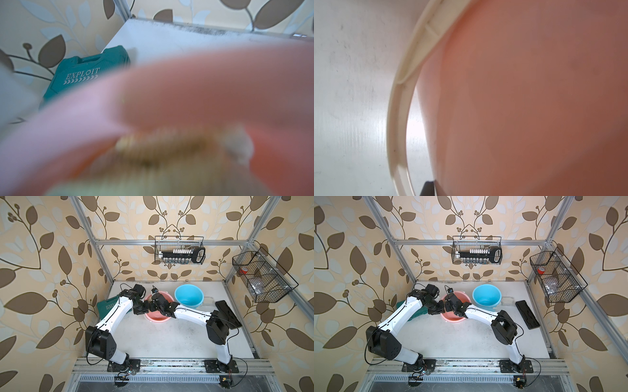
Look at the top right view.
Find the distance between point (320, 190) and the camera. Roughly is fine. roughly 20 cm
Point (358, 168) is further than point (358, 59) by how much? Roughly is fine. roughly 4 cm
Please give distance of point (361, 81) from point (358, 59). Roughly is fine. roughly 3 cm
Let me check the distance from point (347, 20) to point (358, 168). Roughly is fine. roughly 20 cm
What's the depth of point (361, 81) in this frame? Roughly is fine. roughly 19 cm
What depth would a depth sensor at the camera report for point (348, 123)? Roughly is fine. roughly 20 cm
